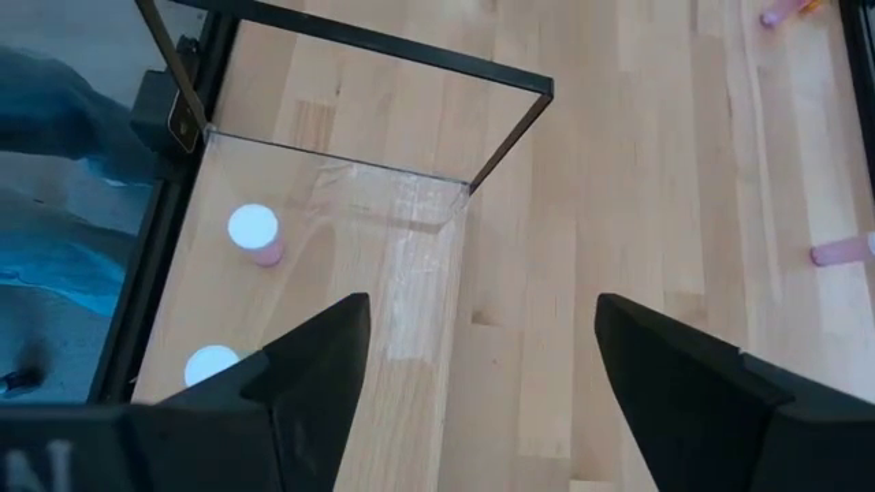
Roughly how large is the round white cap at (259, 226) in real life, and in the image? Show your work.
True size ≈ 2.6 cm
Edge pixels: (229, 226), (278, 226)
Size in the image = 278 − 229 = 49 px
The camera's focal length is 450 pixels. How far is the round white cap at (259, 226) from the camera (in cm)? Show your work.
Depth = focal length × true size ÷ size in the image = 450 × 2.6 ÷ 49 = 23.9 cm
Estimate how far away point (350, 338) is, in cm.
9.7
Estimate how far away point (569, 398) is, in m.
0.377
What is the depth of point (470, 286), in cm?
38.2
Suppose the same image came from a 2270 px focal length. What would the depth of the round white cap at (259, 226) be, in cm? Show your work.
Depth = focal length × true size ÷ size in the image = 2270 × 2.6 ÷ 49 = 120.4 cm
